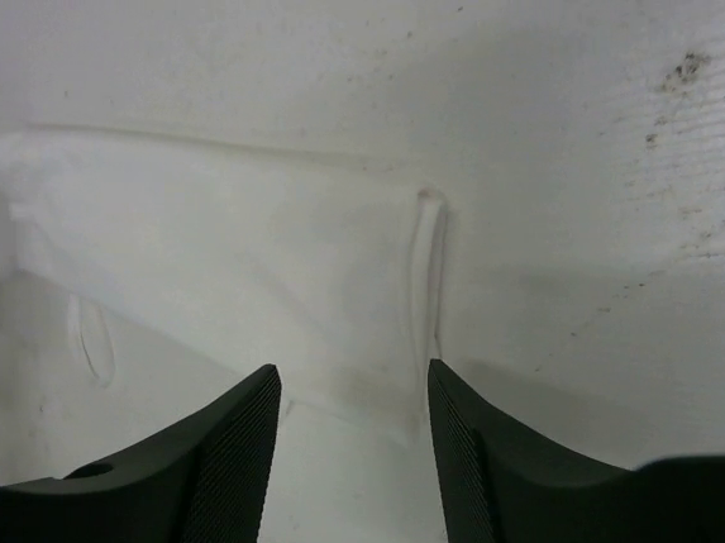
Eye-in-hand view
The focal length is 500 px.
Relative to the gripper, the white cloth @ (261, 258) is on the left.
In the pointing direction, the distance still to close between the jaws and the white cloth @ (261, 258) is 8.4 centimetres.
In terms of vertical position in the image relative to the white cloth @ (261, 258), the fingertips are further down.
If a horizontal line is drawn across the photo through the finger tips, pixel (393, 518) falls below it.
